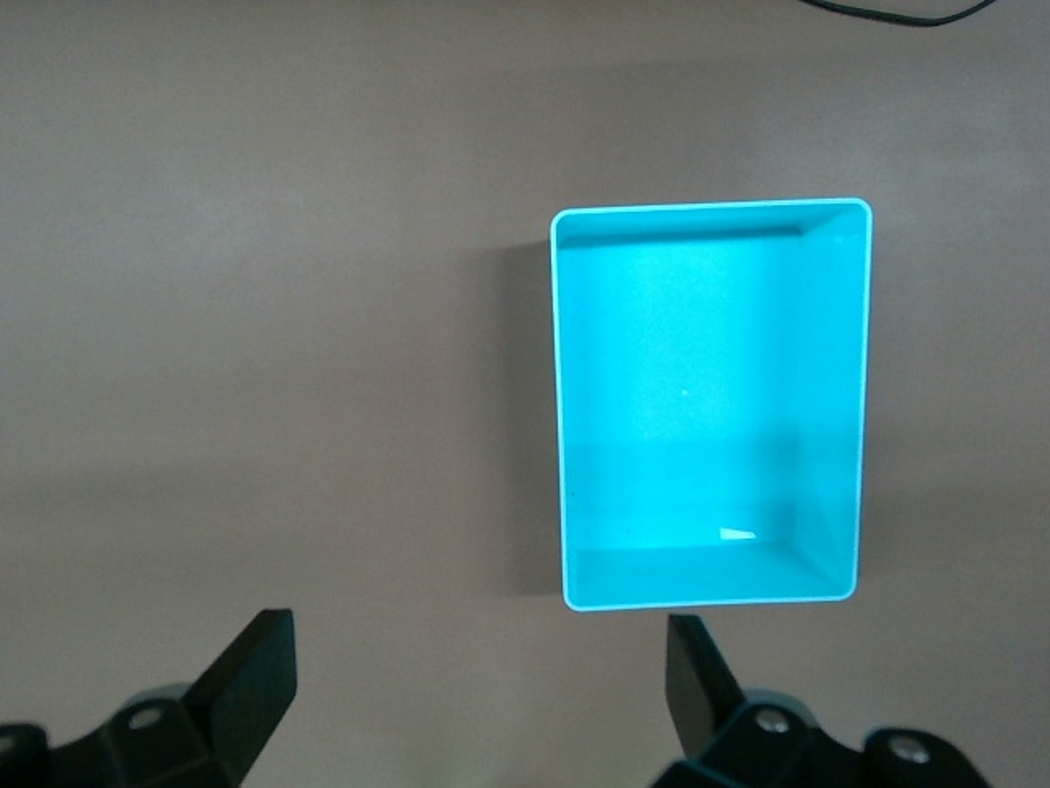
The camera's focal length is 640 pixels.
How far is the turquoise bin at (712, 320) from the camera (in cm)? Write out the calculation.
True size: about 25.2 cm
Opposite edges: (558, 410), (863, 399)
Size in the image = sqrt((863 - 558)^2 + (410 - 399)^2) = 305 px
Distance = focal length * true size / size in the image = 640 * 25.2 / 305 = 52.9 cm
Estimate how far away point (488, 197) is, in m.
0.564
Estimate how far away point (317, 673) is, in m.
0.628
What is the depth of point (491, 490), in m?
0.600
